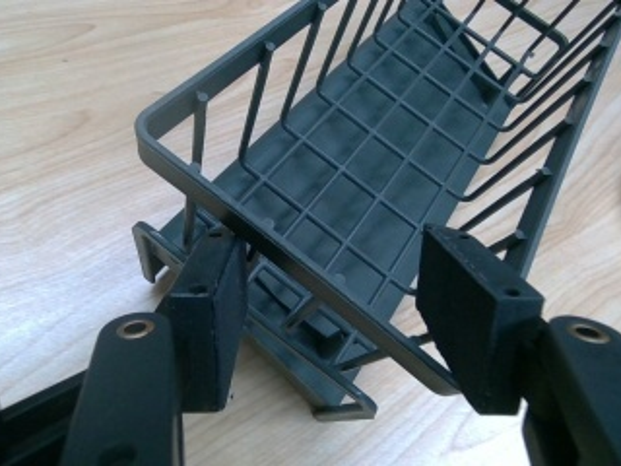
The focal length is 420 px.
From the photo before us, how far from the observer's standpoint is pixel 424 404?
187mm

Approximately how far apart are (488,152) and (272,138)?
0.133 m

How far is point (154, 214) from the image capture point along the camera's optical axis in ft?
0.646

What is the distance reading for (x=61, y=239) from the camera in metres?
0.180

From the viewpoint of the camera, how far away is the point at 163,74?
23.5cm

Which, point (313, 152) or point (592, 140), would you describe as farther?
point (592, 140)

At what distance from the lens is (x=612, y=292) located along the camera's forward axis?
24.3 cm

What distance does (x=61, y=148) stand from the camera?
0.652ft

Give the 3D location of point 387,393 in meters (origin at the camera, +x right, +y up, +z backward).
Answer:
(0.033, -0.070, -0.186)

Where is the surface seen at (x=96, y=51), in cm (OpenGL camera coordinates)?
(-12.1, 10.2, -23.1)

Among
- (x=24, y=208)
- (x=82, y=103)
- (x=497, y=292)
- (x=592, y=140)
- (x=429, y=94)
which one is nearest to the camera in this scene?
(x=497, y=292)

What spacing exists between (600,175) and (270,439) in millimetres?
270

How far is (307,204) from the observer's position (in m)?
0.190

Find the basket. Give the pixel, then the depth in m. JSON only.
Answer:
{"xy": [387, 146], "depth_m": 0.219}

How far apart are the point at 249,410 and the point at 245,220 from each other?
0.108m

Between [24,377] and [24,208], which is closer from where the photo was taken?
[24,377]

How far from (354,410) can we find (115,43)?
0.231 meters

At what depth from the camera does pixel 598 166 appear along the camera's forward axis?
0.956 ft
